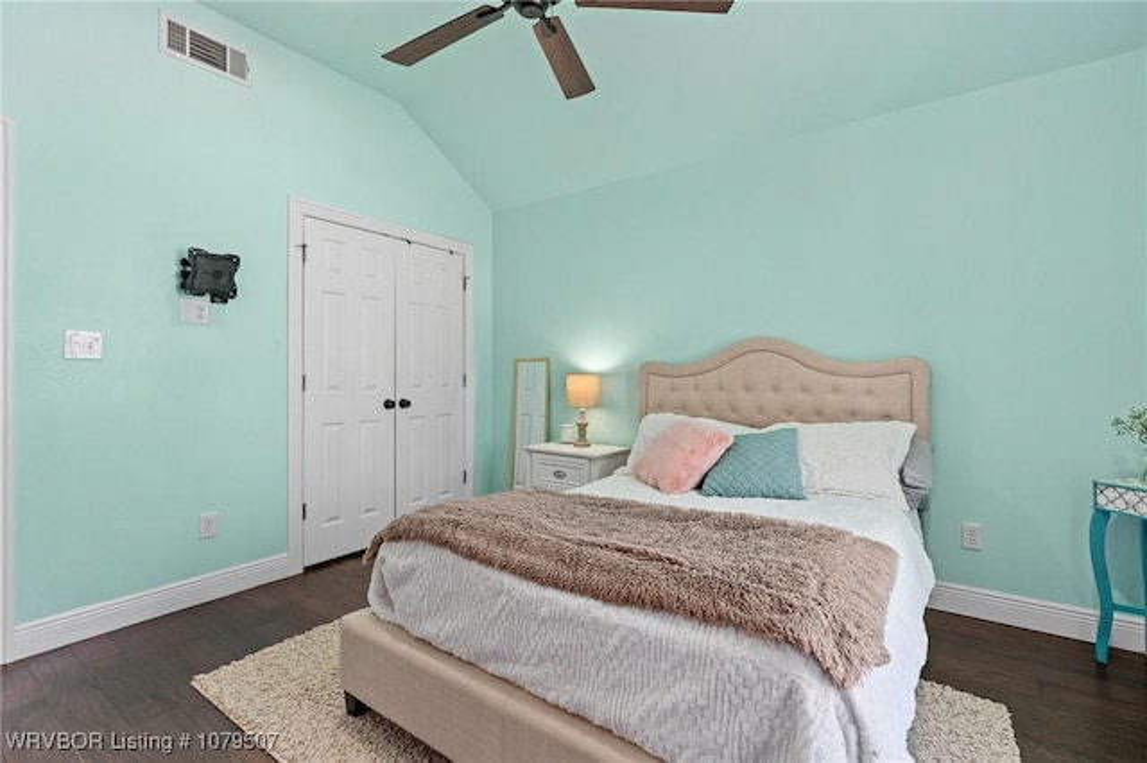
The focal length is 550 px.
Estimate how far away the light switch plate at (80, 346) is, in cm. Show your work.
Endpoints: (63, 344), (103, 344)
Real size ~ 17.4 cm
Size in the image = 103 - 63 = 40 px
Depth = focal length * real size / size in the image = 550 * 17.4 / 40 = 239.2 cm
